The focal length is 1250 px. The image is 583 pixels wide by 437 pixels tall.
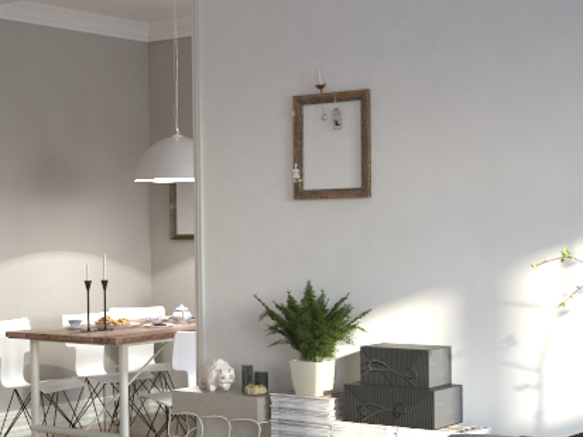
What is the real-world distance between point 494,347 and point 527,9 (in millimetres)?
1356

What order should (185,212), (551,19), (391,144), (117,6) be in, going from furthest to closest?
1. (185,212)
2. (117,6)
3. (391,144)
4. (551,19)

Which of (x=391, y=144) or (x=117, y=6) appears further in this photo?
(x=117, y=6)

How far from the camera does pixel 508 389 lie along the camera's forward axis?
5.13 metres

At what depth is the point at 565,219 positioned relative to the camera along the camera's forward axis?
5.01 metres

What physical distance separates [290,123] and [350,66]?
393 millimetres

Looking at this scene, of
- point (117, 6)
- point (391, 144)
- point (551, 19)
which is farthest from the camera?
point (117, 6)

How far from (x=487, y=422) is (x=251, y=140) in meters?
1.69

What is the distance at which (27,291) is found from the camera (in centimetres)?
798

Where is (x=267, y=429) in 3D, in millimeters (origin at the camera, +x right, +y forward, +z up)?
(-111, 5804, -982)

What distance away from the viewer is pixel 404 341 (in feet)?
17.7

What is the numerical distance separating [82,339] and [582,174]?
115 inches

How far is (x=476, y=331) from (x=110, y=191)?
4041mm

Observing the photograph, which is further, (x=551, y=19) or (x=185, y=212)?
(x=185, y=212)

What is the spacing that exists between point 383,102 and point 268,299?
3.47 feet

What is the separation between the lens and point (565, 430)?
197 inches

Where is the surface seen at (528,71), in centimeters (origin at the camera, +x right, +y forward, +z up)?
(93, 509, 58)

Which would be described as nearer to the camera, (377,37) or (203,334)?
(377,37)

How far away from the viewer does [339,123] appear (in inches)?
220

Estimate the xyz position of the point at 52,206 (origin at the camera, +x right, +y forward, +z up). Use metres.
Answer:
(-1.58, 8.19, 0.08)

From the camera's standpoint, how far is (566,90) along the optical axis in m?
5.01

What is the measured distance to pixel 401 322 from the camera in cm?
541

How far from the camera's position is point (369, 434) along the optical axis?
17.0 ft
